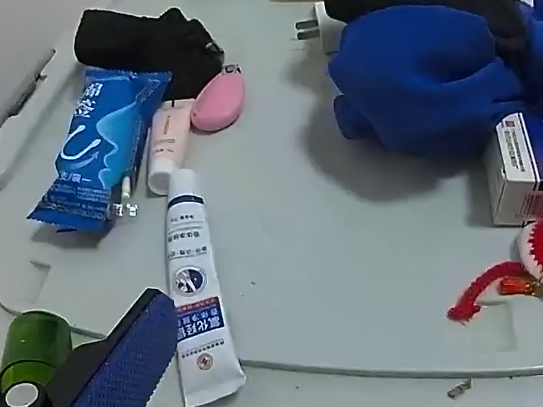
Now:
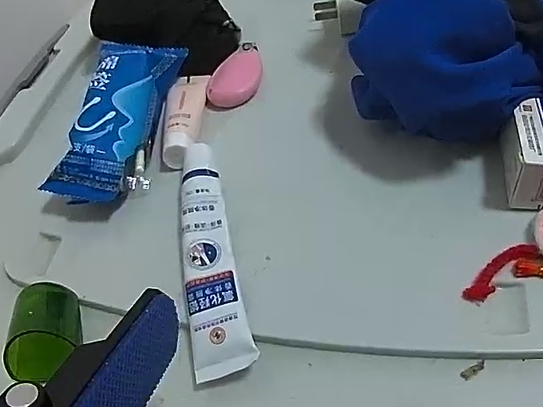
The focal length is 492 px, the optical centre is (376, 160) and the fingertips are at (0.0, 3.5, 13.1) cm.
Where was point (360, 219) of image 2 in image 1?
[344, 241]
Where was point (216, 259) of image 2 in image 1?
[201, 286]
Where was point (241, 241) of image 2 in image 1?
[226, 267]
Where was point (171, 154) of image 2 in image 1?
[156, 180]
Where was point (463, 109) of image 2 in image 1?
[445, 127]
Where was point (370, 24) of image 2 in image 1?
[350, 44]
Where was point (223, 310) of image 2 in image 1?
[210, 336]
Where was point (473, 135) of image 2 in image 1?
[456, 152]
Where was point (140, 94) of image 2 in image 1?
[125, 121]
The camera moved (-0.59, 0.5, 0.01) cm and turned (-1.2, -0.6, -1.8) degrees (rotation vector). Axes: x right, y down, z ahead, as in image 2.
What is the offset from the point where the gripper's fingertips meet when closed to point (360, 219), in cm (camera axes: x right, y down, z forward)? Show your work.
Same point in image 1: (344, 241)
Lens distortion: small
With the camera's turn undone = (344, 241) rotated by (1.2, 0.6, 1.8) degrees = (347, 229)
Disparity in x = 347 - 360 = -13 px
Pixels from centre = 347 - 376 = -29 px
Depth = (focal length * move right - pixels from centre * move ahead) / disparity = (492 * (-0.59) - (-29) * 0.01) / (-13) = (-290.28 - (-0.29)) / (-13) = -289.99 / (-13) = 22.3 cm
Right of the camera = (x - centre x) * depth / focal length = (360 - 376) * 22.3 / 492 = -0.7 cm
Down from the camera = (y - centre y) * depth / focal length = (219 - 160) * 22.3 / 492 = 2.7 cm
Offset = (right, down, depth) - fingertips = (-0.7, 2.7, 22.3) - (0.0, 3.5, 13.1) = (-0.7, -0.8, 9.2) cm
Between the fingers? no
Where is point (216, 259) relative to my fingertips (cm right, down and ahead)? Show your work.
Same point in image 1: (201, 286)
Lens distortion: too large to triangulate
Depth by eye ~ 19.6 cm
Right of the camera ~ -6.7 cm
Down from the camera ~ 4.2 cm
Offset = (right, down, depth) - fingertips = (-6.7, 4.2, 19.6) - (0.0, 3.5, 13.1) = (-6.7, 0.7, 6.5) cm
Between the fingers? no
